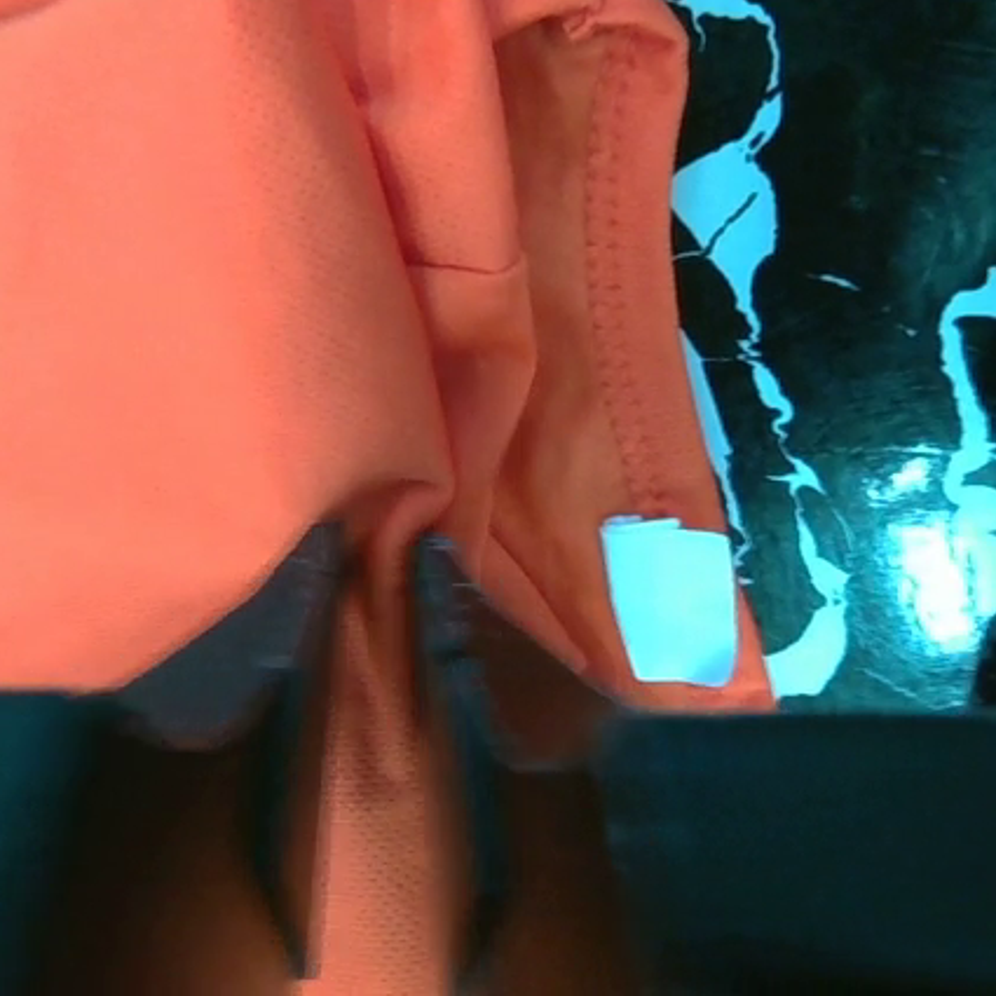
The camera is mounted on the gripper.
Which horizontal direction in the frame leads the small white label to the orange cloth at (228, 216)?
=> Left.
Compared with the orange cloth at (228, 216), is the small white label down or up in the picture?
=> Down.
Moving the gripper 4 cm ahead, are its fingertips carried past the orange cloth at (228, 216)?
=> Yes.
